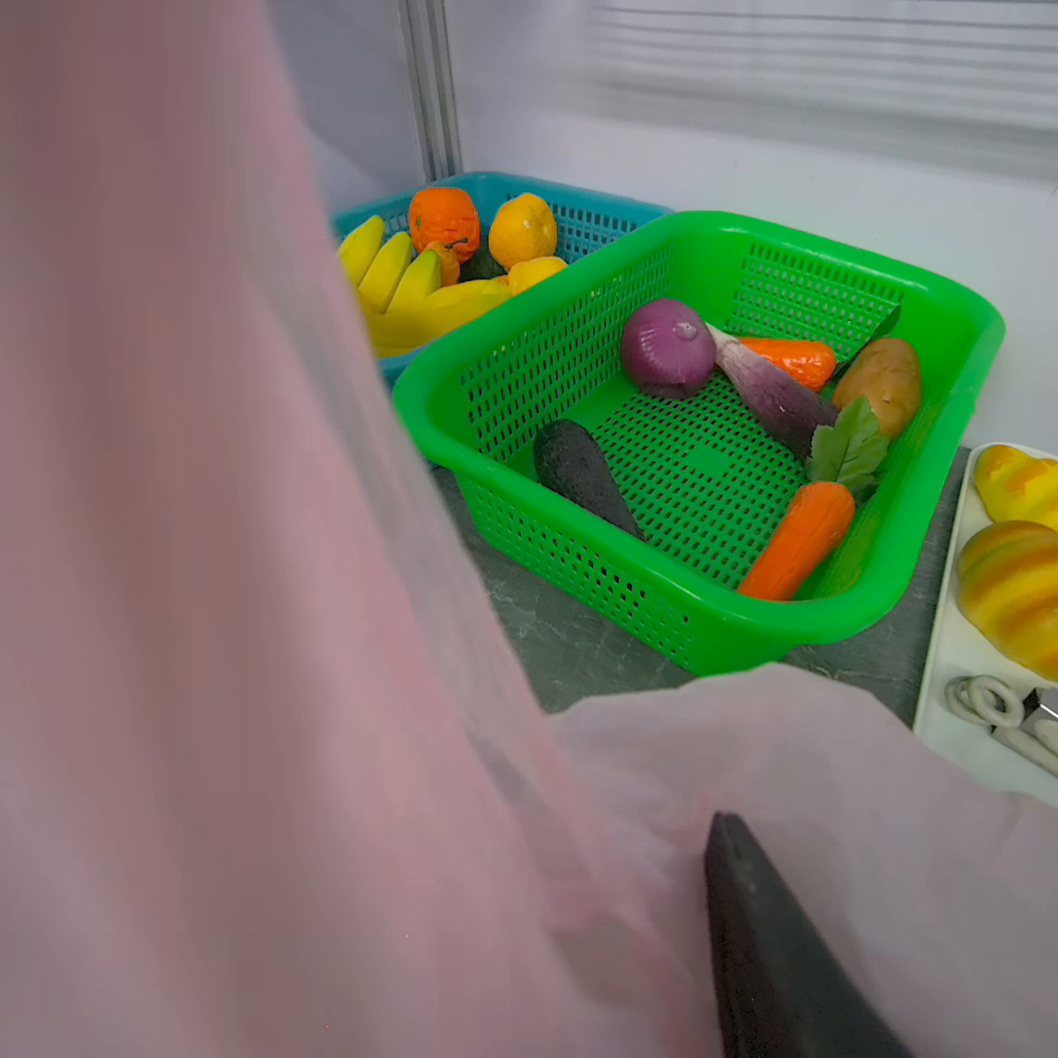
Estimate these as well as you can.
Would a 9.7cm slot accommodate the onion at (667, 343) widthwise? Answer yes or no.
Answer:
yes
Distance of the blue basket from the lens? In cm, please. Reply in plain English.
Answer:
The distance from the camera to the blue basket is 57.7cm.
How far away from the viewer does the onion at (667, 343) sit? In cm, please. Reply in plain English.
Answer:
In this image, the depth of the onion at (667, 343) is roughly 43.7cm.
